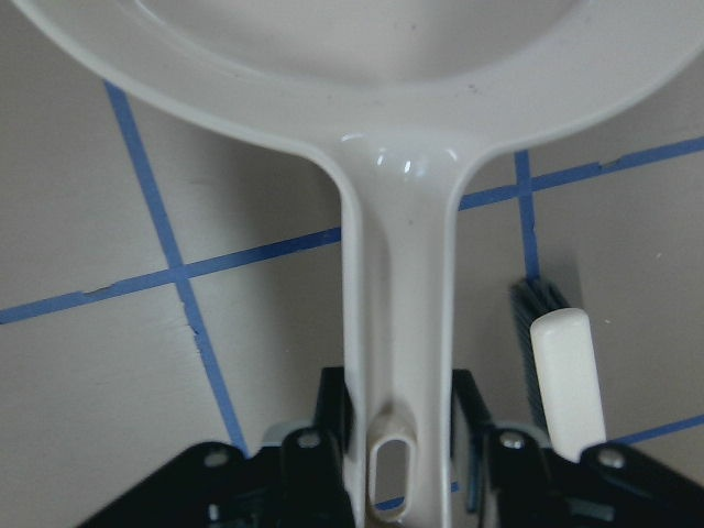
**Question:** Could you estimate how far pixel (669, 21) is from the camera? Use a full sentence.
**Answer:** The z-distance from the camera to pixel (669, 21) is 6.0 inches.

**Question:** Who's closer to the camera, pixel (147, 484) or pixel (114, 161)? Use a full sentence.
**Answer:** The nearer to the camera, of pixel (147, 484) and pixel (114, 161), is pixel (147, 484).

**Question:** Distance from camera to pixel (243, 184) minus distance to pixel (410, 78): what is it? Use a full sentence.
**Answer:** The distance from the camera to pixel (243, 184) exceeds that to pixel (410, 78) by 5.6 inches.

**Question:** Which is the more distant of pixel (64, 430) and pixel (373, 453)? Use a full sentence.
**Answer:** From the camera's viewpoint, the farther of pixel (64, 430) and pixel (373, 453) is pixel (64, 430).

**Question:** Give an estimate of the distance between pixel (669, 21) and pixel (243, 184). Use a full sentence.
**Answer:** Between pixel (669, 21) and pixel (243, 184), the distance is 9.5 inches.

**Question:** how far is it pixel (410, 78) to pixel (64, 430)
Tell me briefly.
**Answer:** Straight-line distance, pixel (410, 78) to pixel (64, 430): 13.3 inches.

